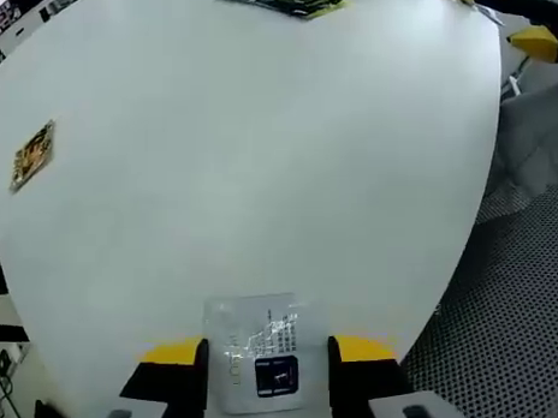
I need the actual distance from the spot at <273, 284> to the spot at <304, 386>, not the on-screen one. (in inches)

~2.1 inches

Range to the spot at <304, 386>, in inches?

~3.8 inches

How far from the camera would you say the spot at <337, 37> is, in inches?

~8.4 inches

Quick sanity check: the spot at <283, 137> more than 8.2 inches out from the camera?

no

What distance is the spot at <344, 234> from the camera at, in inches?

~5.1 inches

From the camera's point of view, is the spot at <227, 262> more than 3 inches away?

yes

